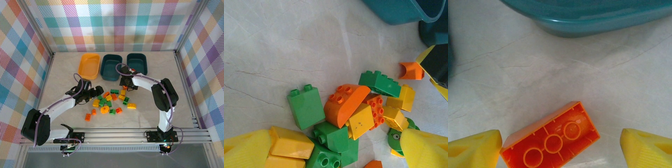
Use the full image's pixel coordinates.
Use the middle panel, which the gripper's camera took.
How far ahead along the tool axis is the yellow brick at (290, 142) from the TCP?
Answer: Roughly 1.9 centimeters.
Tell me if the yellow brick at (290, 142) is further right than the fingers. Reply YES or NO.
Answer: NO
